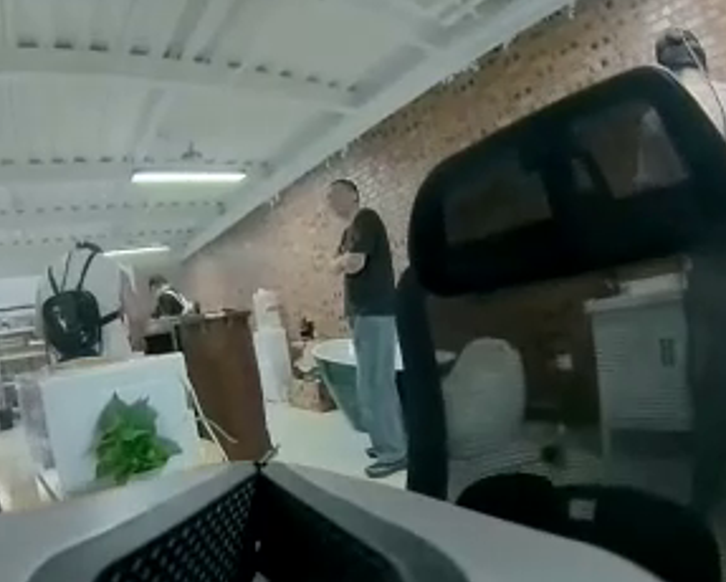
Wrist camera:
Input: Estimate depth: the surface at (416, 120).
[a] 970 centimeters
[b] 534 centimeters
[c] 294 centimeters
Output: [c] 294 centimeters
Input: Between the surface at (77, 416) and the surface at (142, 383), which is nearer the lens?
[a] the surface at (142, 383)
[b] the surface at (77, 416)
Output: [b] the surface at (77, 416)
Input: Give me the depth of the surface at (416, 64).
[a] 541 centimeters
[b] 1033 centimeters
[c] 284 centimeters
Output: [c] 284 centimeters
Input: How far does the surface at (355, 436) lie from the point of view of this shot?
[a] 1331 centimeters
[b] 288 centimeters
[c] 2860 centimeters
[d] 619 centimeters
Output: [b] 288 centimeters
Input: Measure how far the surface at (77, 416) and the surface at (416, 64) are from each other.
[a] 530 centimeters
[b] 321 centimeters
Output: [b] 321 centimeters
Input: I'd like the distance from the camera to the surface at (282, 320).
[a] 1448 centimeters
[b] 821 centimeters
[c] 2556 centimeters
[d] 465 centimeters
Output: [d] 465 centimeters
